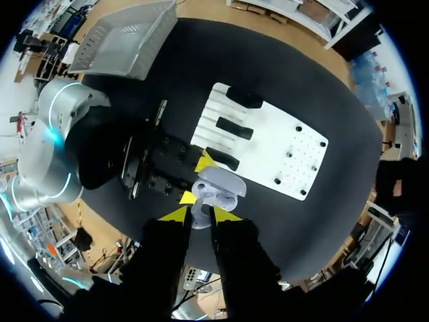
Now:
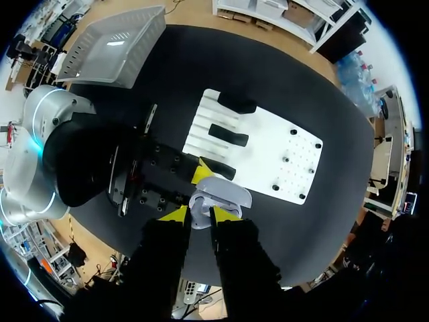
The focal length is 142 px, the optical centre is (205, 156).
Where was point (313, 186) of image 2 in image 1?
[315, 183]
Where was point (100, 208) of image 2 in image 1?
[111, 191]
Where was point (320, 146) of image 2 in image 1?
[325, 145]
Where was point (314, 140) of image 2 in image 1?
[319, 138]
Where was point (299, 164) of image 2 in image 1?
[303, 160]
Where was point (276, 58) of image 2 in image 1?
[286, 54]
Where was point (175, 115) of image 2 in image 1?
[186, 106]
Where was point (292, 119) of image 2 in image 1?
[299, 116]
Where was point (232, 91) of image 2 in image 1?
[240, 85]
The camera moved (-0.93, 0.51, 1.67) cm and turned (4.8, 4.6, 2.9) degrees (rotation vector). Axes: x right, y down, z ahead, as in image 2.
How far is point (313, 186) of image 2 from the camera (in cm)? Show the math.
Same point in image 1: (315, 183)
Lens distortion: too large to triangulate
Depth ≈ 26.4 cm
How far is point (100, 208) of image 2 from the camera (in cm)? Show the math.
Same point in image 1: (111, 191)
Lens distortion: too large to triangulate
Depth ≈ 28.6 cm
